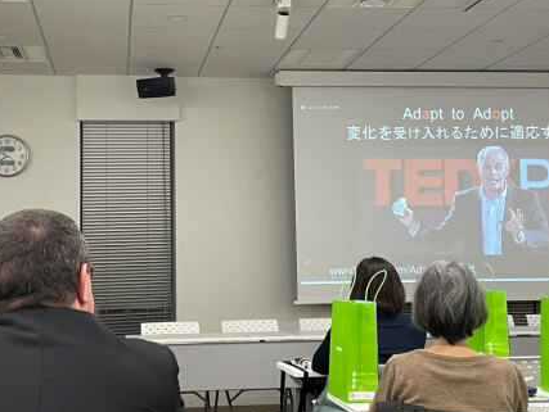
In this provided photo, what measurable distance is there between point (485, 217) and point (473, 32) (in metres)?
2.16

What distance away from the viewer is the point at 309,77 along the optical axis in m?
8.27

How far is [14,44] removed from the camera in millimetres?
7072

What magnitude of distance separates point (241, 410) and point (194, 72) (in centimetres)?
332

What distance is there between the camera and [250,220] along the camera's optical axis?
28.3 feet

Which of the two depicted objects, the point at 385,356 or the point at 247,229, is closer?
the point at 385,356

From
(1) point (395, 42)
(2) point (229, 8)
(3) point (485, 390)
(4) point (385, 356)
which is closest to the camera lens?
(3) point (485, 390)

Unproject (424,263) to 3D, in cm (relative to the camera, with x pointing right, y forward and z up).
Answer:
(148, 841, -57)

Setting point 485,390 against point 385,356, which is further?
point 385,356

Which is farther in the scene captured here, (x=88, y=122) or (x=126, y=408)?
(x=88, y=122)

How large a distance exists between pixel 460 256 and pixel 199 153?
111 inches

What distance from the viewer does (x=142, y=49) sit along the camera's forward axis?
737cm

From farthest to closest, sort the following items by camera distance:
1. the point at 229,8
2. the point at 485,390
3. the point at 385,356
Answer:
1. the point at 229,8
2. the point at 385,356
3. the point at 485,390

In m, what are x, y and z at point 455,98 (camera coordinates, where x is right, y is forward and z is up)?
(1.84, 8.61, 1.10)

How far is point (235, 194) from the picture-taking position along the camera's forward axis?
8605 mm

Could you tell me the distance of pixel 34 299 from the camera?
145 centimetres

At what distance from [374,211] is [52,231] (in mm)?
7047

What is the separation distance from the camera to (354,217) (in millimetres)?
8346

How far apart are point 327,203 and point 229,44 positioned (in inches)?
76.6

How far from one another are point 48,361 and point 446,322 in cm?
195

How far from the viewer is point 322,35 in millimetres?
7051

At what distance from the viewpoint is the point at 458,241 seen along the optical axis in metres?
8.49

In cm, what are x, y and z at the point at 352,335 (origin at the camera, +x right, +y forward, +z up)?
(33, 362, -55)
